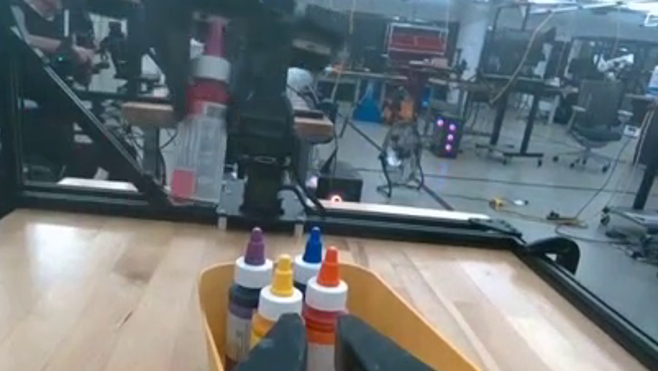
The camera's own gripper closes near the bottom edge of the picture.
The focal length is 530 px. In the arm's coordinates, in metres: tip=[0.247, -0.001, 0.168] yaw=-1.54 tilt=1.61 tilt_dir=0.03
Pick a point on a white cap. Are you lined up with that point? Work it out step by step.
White cap: at (253, 278)
Where the gripper would land if lowered straight down: below the image
Offset right in the image: about -0.012 m
Offset up in the image: about 0.243 m
Image right, in the arm's axes = (cos(yaw), sin(yaw)) = (cos(-1.54), sin(-1.54)) = (0.031, -1.000)
Image up, in the arm's axes = (-sin(yaw), cos(yaw)) = (1.000, 0.031)
Move = offset right * image right + offset up * image up = -0.012 * (0.031, -1.000) + 0.243 * (1.000, 0.031) = (0.243, 0.020) m
Target = tip + move = (0.247, -0.001) + (0.243, 0.020) = (0.490, 0.019) m
Distance to move = sqrt(0.243^2 + 0.020^2) = 0.244 m
Lined up (within 0.02 m)? 0.244 >= 0.02, so no
